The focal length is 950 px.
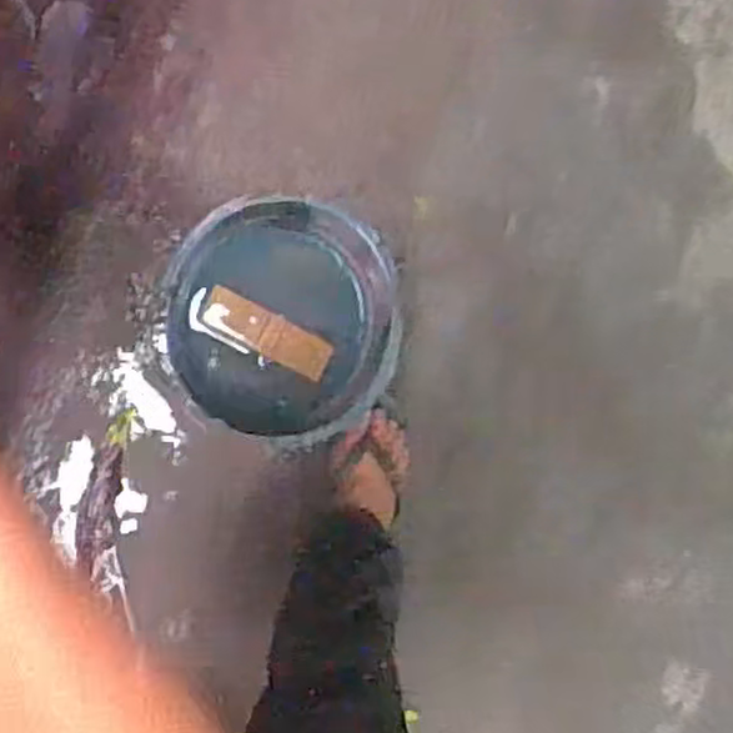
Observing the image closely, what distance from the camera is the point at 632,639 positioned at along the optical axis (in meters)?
1.218

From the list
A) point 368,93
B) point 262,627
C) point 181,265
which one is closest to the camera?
point 181,265

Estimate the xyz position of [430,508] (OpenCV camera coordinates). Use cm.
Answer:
(8.6, 20.1, 137.7)

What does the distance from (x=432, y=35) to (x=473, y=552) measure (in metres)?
0.713

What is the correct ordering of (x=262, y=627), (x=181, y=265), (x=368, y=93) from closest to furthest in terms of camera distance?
(x=181, y=265), (x=262, y=627), (x=368, y=93)

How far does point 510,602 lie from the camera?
4.435 feet

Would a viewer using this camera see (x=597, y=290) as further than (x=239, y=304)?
Yes

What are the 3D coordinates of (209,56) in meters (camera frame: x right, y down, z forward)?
(-0.200, -0.392, 1.175)

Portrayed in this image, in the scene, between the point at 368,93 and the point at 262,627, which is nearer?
the point at 262,627

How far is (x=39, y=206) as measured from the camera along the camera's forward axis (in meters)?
1.161

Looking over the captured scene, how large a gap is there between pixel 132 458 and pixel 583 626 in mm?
618

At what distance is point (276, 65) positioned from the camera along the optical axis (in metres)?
1.213

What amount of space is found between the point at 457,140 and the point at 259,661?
72.4cm

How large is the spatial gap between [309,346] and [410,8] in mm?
507

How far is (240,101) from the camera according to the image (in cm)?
119.6

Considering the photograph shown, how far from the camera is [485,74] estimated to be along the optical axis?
129.0 cm

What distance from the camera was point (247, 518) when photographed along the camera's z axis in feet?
3.685

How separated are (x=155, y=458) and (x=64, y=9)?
572 mm

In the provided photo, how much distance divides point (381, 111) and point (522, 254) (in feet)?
0.871

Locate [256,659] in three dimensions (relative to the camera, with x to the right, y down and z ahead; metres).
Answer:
(-0.133, 0.348, 1.136)

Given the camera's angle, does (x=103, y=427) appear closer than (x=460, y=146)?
Yes

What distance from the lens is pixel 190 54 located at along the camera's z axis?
3.827 ft

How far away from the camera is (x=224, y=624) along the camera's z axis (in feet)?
3.754
